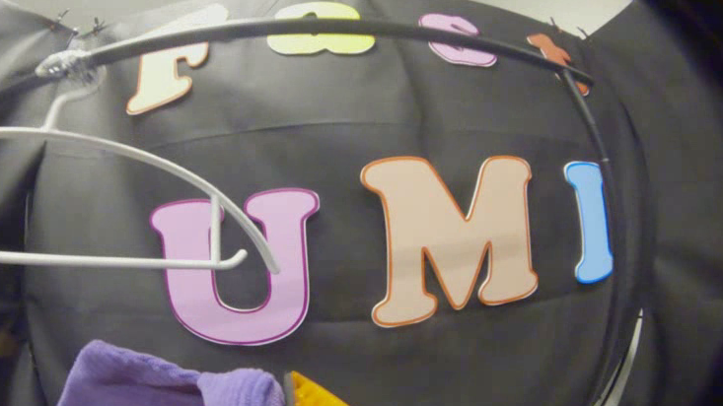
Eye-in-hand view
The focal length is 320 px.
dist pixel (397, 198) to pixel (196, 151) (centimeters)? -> 36.5 centimeters.
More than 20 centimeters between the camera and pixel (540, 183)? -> Yes.
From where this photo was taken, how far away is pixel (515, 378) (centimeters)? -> 47.9 centimeters.
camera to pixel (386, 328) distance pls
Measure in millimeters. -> 473 millimeters.
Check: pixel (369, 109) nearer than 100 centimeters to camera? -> Yes.
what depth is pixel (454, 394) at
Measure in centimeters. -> 45.7 centimeters.
